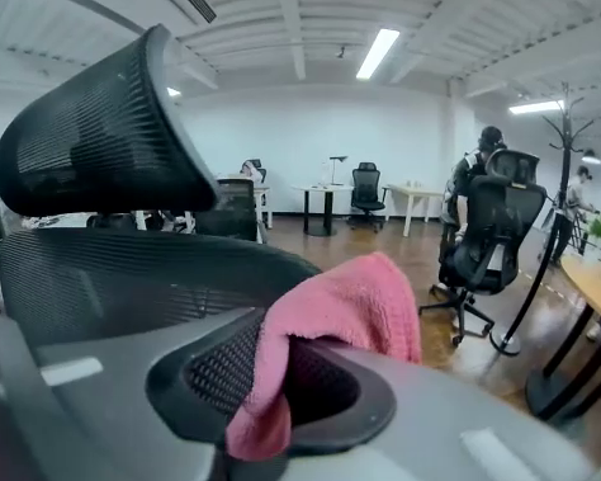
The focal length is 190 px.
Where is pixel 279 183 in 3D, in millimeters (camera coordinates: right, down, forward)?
(-383, -1072, 3454)

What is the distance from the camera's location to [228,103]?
9.668ft

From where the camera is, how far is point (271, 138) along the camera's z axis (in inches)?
125.07

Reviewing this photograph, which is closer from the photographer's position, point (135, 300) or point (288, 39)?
point (135, 300)

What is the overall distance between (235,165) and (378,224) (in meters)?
2.945

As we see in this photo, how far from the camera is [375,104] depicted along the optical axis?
9.363 feet

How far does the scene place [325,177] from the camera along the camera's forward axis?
9.811 ft

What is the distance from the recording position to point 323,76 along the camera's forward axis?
2703 millimetres

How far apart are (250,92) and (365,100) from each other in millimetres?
2147

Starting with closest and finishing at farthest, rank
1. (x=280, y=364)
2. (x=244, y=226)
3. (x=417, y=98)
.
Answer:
1. (x=280, y=364)
2. (x=244, y=226)
3. (x=417, y=98)

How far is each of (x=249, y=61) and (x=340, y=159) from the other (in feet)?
7.730

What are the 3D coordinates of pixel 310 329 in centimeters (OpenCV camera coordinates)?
(0.5, 4.5, 9.4)

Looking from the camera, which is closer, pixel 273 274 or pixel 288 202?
pixel 273 274

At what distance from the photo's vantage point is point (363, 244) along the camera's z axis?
275.9 cm

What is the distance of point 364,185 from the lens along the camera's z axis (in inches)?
131.28

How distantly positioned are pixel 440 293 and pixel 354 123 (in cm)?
293.8

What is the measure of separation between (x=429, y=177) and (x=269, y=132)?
316.0cm

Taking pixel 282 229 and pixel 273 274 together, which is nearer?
pixel 273 274

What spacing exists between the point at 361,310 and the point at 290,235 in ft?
9.648

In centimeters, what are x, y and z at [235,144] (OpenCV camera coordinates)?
(-123.2, -184.6, 322.6)

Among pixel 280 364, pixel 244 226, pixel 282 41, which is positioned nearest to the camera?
pixel 280 364

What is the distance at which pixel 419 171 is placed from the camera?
10.608ft

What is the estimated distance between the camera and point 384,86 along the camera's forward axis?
2706mm
